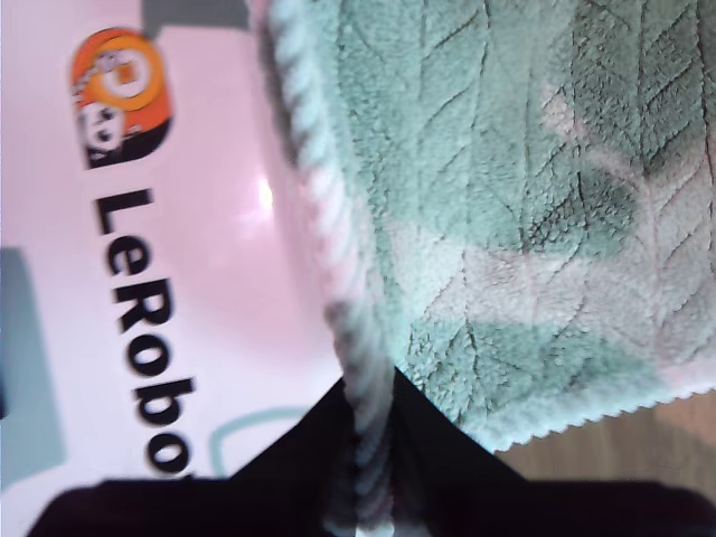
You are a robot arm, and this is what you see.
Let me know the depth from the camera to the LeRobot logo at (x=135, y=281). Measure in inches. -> about 7.3 inches
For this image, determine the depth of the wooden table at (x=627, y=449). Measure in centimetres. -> about 17.5 centimetres
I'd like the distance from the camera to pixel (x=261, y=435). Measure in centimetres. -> about 18.4 centimetres
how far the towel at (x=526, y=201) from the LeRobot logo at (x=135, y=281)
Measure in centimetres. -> about 14.0 centimetres
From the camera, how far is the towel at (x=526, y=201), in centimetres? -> about 16.4 centimetres
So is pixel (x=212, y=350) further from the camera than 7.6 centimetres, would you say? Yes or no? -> yes
